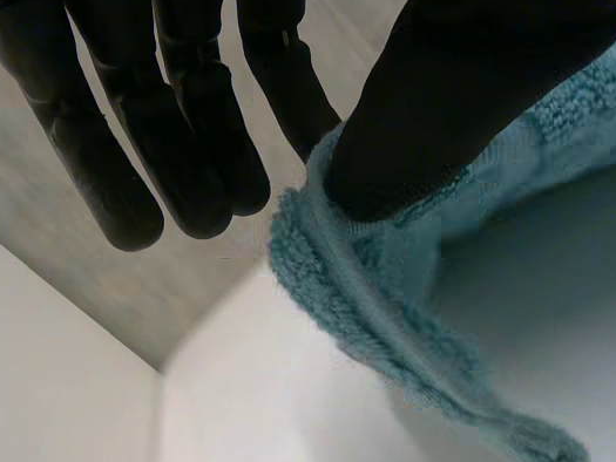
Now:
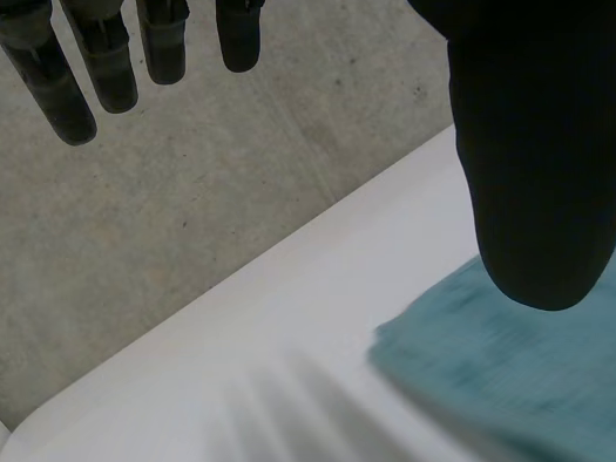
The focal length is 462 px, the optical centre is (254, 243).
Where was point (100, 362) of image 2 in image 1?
[220, 298]
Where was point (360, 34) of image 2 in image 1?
out of view
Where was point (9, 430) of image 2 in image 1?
[156, 369]
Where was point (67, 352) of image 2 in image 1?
[190, 294]
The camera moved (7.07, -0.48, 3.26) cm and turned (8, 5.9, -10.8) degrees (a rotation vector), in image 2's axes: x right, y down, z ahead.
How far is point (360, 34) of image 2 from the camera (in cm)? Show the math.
Same point in image 1: out of view, so can't triangulate
Depth by eye ≈ 68.8 cm
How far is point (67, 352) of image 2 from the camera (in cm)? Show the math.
Same point in image 1: (190, 294)
Lens distortion: small
Corrected for the turn = (190, 294) rotated by (-8, -5.9, 10.8) degrees = (124, 344)
Shift in x = 124 - 67 = 57 px
Pixels from centre = 124 - 254 = -130 px
Depth = (focal length · move right - pixels from centre · move ahead) / shift = (462 · 7.07 - (-130) · 3.26) / 57 = (3266.34 - (-423.8)) / 57 = 3690.14 / 57 = 64.7 cm
